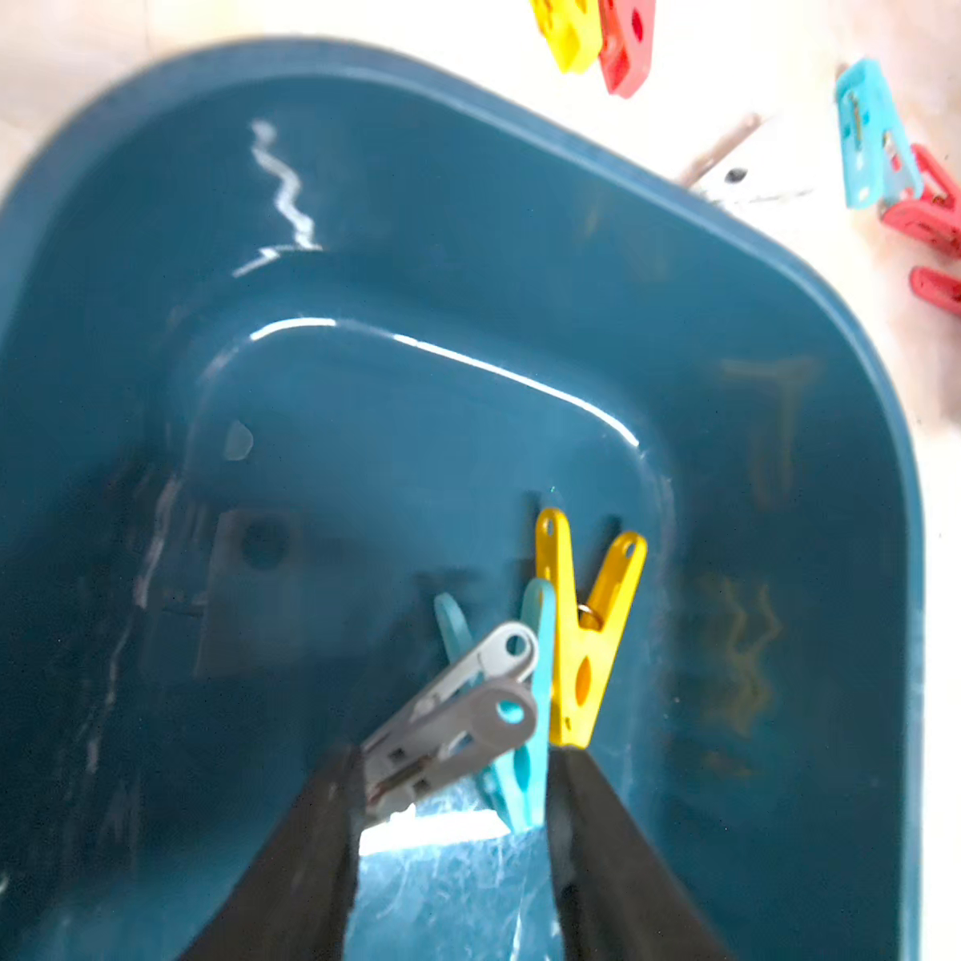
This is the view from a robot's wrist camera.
Q: How far left or right of the fingertips is the light blue clothespin at (878, 182)?
A: For the light blue clothespin at (878, 182): 167 millimetres to the right.
Q: How far to go forward till I'm level with the light blue clothespin at (878, 182)?
A: 173 millimetres along the approach axis.
